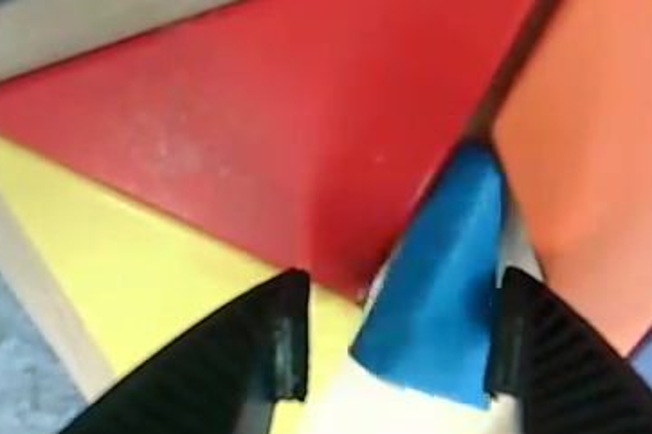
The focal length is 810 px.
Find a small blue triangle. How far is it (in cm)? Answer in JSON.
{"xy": [425, 332], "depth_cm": 11.2}
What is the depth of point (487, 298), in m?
0.116
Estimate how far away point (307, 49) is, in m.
0.107
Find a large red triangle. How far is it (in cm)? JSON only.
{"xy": [289, 117], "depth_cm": 11.2}
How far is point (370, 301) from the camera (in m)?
0.124
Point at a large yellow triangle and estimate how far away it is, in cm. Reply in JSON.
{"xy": [141, 274], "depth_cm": 13.1}
